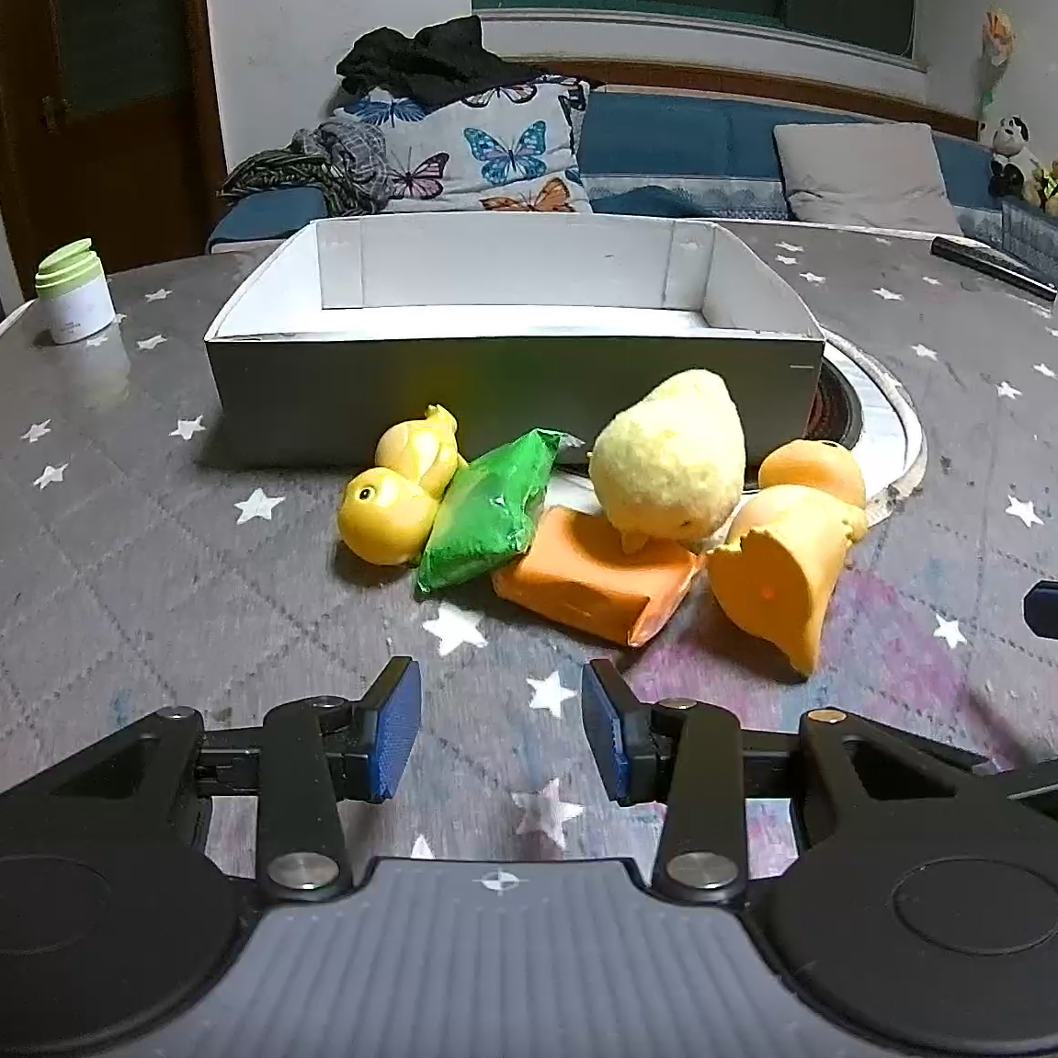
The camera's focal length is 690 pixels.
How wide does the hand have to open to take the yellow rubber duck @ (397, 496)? 36 mm
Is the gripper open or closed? It's open.
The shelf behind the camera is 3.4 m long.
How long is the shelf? 3.4 m
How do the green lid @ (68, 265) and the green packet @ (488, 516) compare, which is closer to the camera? the green packet
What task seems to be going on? The gripper seems to be about to pick up small toys and packets, perhaps to put them in the box.
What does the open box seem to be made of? It seems to be made of cardboard.
